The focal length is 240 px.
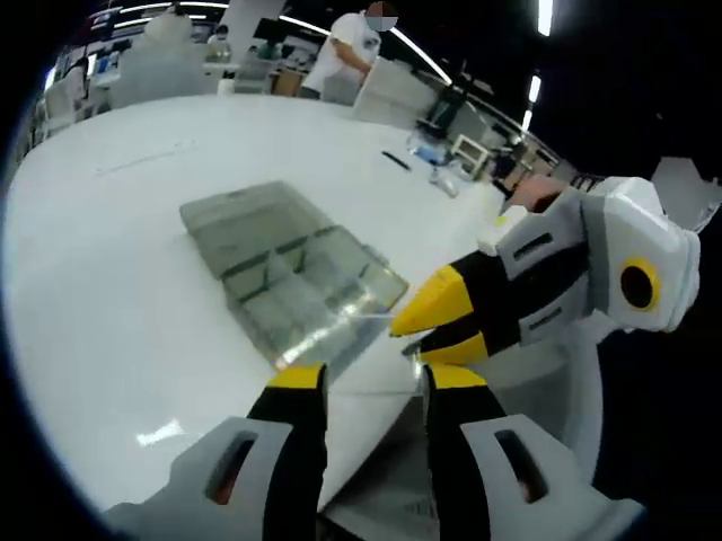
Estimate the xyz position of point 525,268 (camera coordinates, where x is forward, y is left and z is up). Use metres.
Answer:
(0.103, -0.077, -0.003)

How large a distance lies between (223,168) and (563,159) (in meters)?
6.162

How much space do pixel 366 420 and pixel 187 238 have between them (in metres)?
0.282

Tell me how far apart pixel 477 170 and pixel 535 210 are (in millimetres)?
1197

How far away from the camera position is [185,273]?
0.200 m

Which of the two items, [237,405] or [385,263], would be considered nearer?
[237,405]

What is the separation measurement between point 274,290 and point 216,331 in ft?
0.240

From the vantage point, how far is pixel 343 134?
2.520 feet

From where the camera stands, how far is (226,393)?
5.86 inches

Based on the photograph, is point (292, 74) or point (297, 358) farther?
point (292, 74)

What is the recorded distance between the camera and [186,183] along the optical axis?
284mm

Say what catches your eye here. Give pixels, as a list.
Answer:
- clear box (296, 271)

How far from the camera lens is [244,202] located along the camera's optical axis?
27.3cm

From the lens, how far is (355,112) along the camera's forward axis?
3.320 feet

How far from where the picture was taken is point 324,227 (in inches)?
11.48

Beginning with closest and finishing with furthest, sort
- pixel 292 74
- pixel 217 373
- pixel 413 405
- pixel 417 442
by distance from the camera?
pixel 217 373 < pixel 417 442 < pixel 413 405 < pixel 292 74

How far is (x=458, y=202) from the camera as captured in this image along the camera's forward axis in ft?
2.452

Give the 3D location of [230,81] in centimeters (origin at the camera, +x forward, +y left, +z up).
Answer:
(63.6, 57.2, 73.3)
